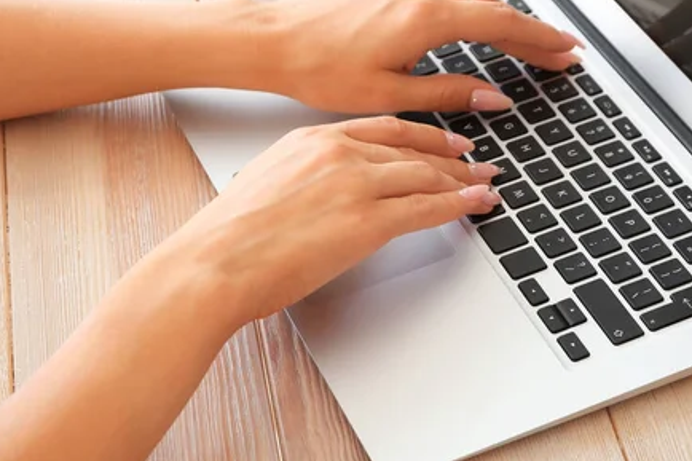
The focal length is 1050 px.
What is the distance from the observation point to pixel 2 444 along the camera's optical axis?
61cm

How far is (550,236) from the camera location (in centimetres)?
74

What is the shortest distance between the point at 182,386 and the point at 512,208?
275 millimetres

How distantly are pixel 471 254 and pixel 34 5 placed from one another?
39 centimetres

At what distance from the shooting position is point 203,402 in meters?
0.69

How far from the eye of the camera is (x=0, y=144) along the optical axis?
0.83m

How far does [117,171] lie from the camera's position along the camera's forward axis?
817 mm

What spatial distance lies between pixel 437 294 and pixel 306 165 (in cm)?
13

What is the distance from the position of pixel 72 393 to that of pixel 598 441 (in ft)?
1.08

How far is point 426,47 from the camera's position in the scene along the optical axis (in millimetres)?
824

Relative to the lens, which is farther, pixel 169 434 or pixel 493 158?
pixel 493 158

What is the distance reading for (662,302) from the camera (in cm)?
71

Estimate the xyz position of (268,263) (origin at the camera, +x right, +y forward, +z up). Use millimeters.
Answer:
(-50, 686, -22)

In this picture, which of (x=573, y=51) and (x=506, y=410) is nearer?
(x=506, y=410)

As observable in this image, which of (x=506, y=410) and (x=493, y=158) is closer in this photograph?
(x=506, y=410)

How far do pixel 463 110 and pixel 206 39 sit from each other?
211 millimetres

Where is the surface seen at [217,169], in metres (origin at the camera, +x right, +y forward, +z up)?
(-0.10, 0.81, 0.05)

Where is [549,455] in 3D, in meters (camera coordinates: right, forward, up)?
(0.13, 0.66, -0.14)

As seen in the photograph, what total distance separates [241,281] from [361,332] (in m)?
0.09

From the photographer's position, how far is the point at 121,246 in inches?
30.4

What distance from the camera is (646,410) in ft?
2.24
